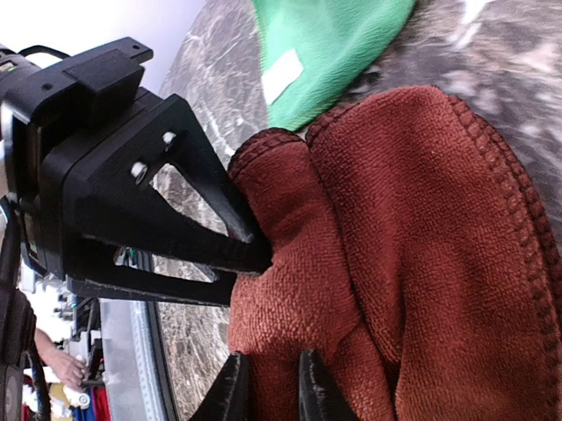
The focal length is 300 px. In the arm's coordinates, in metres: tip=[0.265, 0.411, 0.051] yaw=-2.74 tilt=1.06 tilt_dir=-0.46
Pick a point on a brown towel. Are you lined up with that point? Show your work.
Brown towel: pixel (414, 271)
Where the gripper would land if it went straight down: (273, 363)
Gap right in the image ≈ 0.040 m
Gap up in the image ≈ 0.030 m
Image right, in the arm's axes = (cos(yaw), sin(yaw)) = (cos(-2.74), sin(-2.74)) = (-0.920, -0.391)
Image up, in the arm's axes = (-sin(yaw), cos(yaw)) = (0.391, -0.920)
Move = gap right × image right + gap up × image up = 0.040 × (-0.920, -0.391) + 0.030 × (0.391, -0.920) = (-0.025, -0.043) m
New position = tip + move = (0.265, 0.411) + (-0.025, -0.043) = (0.240, 0.368) m
Distance to move = √((-0.025)² + (-0.043)²) = 0.050 m
Lined up (within 0.02 m)? 0.050 ≥ 0.02, so no
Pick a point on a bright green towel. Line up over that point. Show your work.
Bright green towel: pixel (320, 43)
Where the gripper would land if it went straight down: (273, 363)
Gap right in the image ≈ 0.003 m
Gap up in the image ≈ 0.165 m
Image right, in the arm's axes = (cos(yaw), sin(yaw)) = (cos(-2.74), sin(-2.74)) = (-0.920, -0.391)
Image up, in the arm's axes = (-sin(yaw), cos(yaw)) = (0.391, -0.920)
Move = gap right × image right + gap up × image up = 0.003 × (-0.920, -0.391) + 0.165 × (0.391, -0.920) = (0.062, -0.153) m
New position = tip + move = (0.265, 0.411) + (0.062, -0.153) = (0.327, 0.258) m
Distance to move = √(0.062² + (-0.153)²) = 0.165 m
Lined up already (within 0.02 m)? 0.165 ≥ 0.02, so no
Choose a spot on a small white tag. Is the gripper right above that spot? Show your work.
Small white tag: pixel (285, 70)
Where the gripper would land if it went straight down: (273, 363)
Gap right in the image ≈ -0.028 m (measured in the arm's xy plane; from this camera angle, the point appears right of the landing spot)
Gap up in the image ≈ 0.162 m
Image right, in the arm's axes = (cos(yaw), sin(yaw)) = (cos(-2.74), sin(-2.74)) = (-0.920, -0.391)
Image up, in the arm's axes = (-sin(yaw), cos(yaw)) = (0.391, -0.920)
Move = gap right × image right + gap up × image up = -0.028 × (-0.920, -0.391) + 0.162 × (0.391, -0.920) = (0.089, -0.138) m
New position = tip + move = (0.265, 0.411) + (0.089, -0.138) = (0.354, 0.273) m
Distance to move = √(0.089² + (-0.138)²) = 0.164 m
Lined up (within 0.02 m)? 0.164 ≥ 0.02, so no
